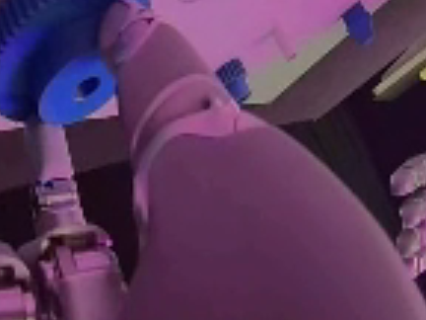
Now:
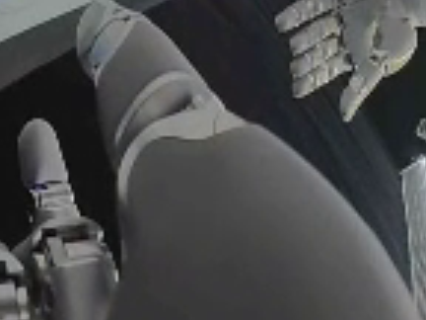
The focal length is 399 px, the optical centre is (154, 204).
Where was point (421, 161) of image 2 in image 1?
out of view
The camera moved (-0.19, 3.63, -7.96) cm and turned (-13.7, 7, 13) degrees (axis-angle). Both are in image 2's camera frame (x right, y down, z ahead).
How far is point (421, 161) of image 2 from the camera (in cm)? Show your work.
Match in image 1: out of view, so can't triangulate
Depth ~ 229.3 cm
